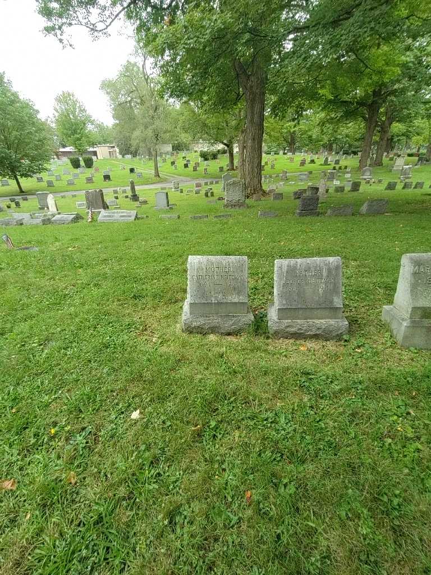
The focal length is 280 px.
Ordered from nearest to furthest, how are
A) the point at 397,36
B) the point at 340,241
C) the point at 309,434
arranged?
the point at 309,434 < the point at 340,241 < the point at 397,36

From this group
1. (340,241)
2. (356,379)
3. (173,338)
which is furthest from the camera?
(340,241)

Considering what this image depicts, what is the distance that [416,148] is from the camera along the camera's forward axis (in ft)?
179

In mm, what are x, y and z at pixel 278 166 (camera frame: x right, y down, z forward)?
(8376, -16190, 37938)

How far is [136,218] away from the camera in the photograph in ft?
42.6

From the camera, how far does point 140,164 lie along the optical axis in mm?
52656

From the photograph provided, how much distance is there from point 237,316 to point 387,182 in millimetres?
23329

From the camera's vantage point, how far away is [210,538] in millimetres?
1902

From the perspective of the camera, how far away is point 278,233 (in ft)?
28.5

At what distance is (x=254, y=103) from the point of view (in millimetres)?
13406

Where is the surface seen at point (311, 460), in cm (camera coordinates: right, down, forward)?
(79, 142, 232)

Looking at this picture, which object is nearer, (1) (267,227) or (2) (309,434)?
(2) (309,434)

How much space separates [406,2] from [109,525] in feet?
44.4

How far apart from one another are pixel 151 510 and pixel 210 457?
22.6 inches

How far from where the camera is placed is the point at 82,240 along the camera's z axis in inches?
365

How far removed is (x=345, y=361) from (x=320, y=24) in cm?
950

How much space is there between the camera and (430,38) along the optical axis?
12.4 meters

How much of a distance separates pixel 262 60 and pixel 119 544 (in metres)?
13.9

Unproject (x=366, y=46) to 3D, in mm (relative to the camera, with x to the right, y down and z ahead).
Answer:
(5562, -8864, 10422)

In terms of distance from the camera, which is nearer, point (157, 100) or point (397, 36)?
point (397, 36)

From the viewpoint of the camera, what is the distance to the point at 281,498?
6.76 ft

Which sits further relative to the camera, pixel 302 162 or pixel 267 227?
pixel 302 162

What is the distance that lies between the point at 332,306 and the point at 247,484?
2.50 metres
